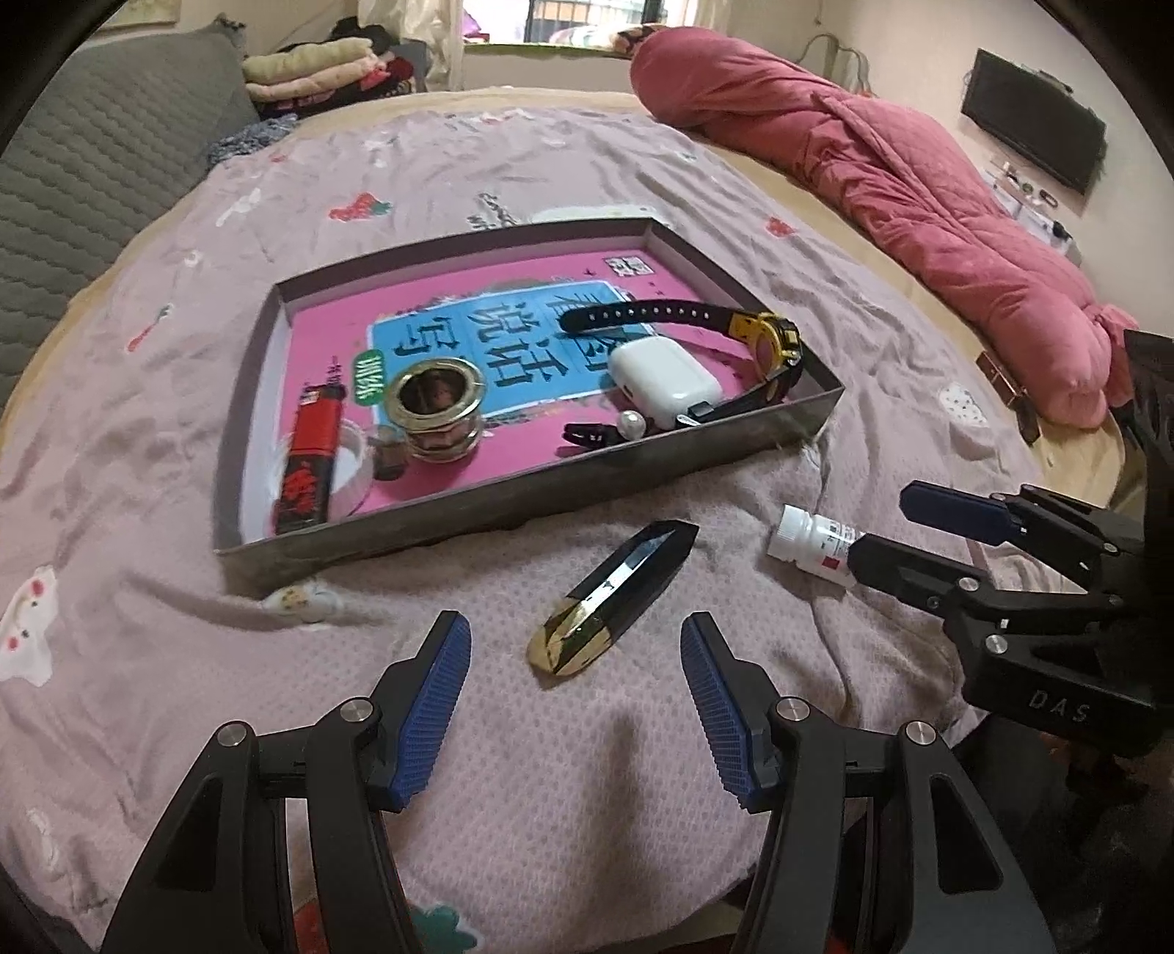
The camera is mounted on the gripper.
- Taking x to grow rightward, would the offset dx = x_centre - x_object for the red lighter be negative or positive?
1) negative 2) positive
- 2
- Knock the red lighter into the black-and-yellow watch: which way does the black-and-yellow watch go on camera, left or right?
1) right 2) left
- 1
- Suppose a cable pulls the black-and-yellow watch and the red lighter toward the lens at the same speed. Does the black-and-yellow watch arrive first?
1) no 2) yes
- 1
